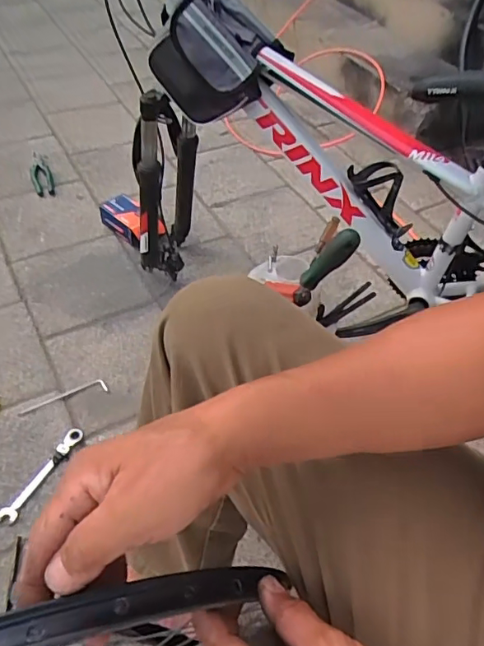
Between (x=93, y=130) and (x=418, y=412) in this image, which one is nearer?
(x=418, y=412)

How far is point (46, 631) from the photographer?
285 millimetres

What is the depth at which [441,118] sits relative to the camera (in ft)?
4.499

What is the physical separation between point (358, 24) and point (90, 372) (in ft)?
4.360

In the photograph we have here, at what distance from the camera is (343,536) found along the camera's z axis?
37.9cm

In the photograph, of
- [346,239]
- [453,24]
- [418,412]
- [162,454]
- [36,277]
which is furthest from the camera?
[453,24]

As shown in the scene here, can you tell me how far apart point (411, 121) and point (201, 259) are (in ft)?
2.349

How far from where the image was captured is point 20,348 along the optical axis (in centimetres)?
98.9

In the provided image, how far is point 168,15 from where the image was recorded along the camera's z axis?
802 millimetres

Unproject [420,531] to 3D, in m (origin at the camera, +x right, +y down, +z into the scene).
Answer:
(0.128, 0.149, 0.377)

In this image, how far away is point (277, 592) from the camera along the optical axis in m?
0.373

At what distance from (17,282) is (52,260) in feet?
0.297

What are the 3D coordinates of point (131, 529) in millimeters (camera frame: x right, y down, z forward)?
(-59, 111, 281)

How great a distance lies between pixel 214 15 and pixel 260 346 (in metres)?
0.563

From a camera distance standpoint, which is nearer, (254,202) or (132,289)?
(132,289)

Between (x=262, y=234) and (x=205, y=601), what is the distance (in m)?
0.980

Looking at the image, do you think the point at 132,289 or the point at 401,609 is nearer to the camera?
the point at 401,609

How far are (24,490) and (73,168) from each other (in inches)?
34.08

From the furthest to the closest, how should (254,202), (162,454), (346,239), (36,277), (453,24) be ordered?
(453,24), (254,202), (36,277), (346,239), (162,454)

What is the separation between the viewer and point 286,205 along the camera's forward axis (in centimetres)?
130.4

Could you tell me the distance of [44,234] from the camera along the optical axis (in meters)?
1.193

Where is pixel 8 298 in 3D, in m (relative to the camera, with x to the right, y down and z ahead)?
(-0.479, -0.051, 1.075)

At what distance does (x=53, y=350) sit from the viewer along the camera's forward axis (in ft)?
3.292
